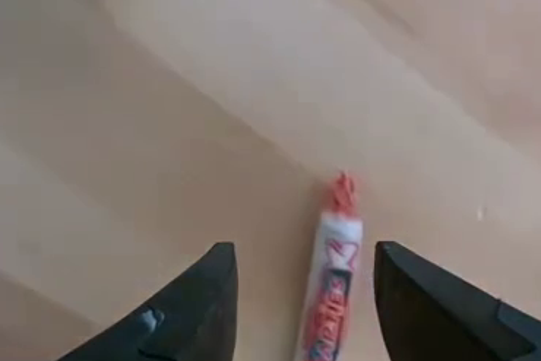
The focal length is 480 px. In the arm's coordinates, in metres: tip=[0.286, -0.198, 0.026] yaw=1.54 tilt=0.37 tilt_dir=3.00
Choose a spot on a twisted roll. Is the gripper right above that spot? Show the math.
Twisted roll: at (328, 310)
Going straight down, the gripper lands at: (302, 250)
Gap right in the image ≈ 0.007 m
Gap up in the image ≈ -0.017 m
Image right, in the arm's axes = (cos(yaw), sin(yaw)) = (cos(1.54), sin(1.54)) = (0.031, 1.000)
Image up, in the arm's axes = (-sin(yaw), cos(yaw)) = (-1.000, 0.031)
Move = gap right * image right + gap up * image up = 0.007 * (0.031, 1.000) + (-0.017) * (-1.000, 0.031) = (0.017, 0.006) m
Goal = tip + move = (0.286, -0.198) + (0.017, 0.006) = (0.303, -0.192) m
Length of the move = sqrt(0.017^2 + 0.006^2) = 0.018 m
Lined up (within 0.02 m)? 0.018 < 0.02, so yes
